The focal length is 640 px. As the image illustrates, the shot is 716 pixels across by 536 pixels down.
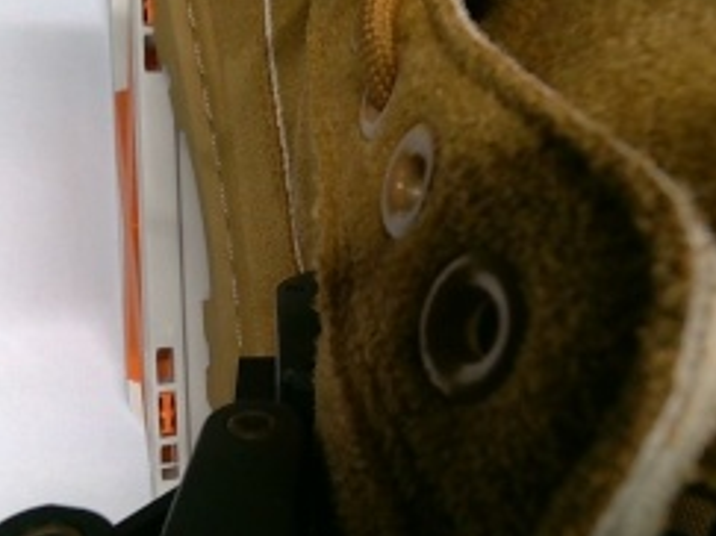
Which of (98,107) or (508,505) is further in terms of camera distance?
(98,107)

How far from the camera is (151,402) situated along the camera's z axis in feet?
0.562

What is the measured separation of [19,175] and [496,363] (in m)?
0.308

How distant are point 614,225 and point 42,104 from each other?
0.320 meters

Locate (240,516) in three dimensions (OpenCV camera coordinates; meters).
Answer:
(-0.012, 0.026, 0.065)

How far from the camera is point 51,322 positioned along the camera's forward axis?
0.310 m

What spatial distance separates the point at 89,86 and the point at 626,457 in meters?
0.328

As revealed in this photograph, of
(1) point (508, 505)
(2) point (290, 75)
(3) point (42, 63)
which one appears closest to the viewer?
(1) point (508, 505)

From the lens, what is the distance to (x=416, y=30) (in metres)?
0.080

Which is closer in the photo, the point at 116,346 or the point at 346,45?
the point at 346,45

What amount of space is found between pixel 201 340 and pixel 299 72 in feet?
0.281

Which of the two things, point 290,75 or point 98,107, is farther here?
point 98,107

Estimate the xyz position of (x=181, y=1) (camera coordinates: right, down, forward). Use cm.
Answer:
(-3.8, -5.7, 13.5)

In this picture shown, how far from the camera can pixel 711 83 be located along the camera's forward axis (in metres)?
0.064

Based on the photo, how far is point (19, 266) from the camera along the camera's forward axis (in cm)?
30.5

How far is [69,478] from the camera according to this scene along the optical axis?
12.35 inches

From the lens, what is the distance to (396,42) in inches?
3.27

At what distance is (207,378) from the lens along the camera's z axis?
0.169 meters

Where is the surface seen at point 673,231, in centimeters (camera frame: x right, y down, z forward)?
(2.5, -0.3, 5.4)

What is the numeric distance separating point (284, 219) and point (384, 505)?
6.5 centimetres

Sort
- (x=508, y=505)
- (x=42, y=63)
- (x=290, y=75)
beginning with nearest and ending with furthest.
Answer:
(x=508, y=505)
(x=290, y=75)
(x=42, y=63)

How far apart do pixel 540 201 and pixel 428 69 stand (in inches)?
0.95

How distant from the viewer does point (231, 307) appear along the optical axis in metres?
0.146
